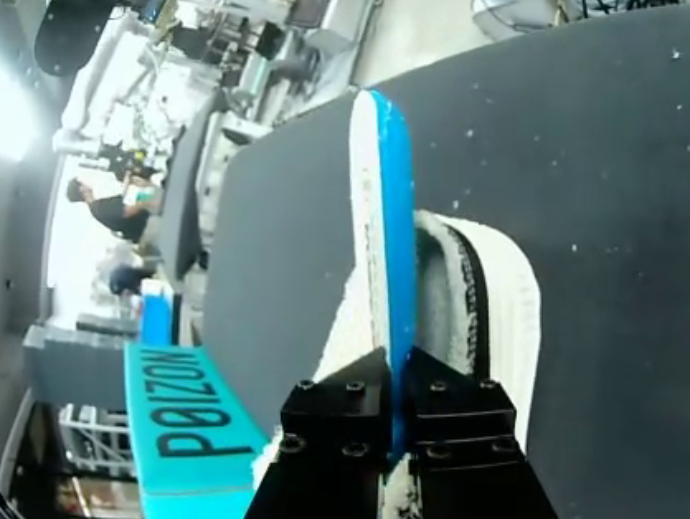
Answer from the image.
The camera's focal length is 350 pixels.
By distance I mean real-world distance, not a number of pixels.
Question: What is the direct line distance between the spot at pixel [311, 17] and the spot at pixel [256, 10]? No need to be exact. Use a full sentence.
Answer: The real-world distance between the spot at pixel [311, 17] and the spot at pixel [256, 10] is approximately 0.41 m.

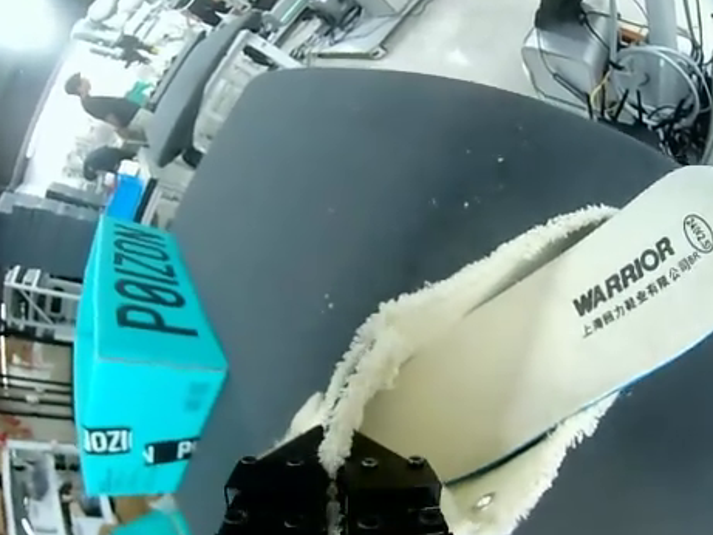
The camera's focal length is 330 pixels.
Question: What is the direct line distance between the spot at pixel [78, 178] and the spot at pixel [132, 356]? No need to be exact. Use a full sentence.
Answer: The real-world distance between the spot at pixel [78, 178] and the spot at pixel [132, 356] is approximately 5.34 m.

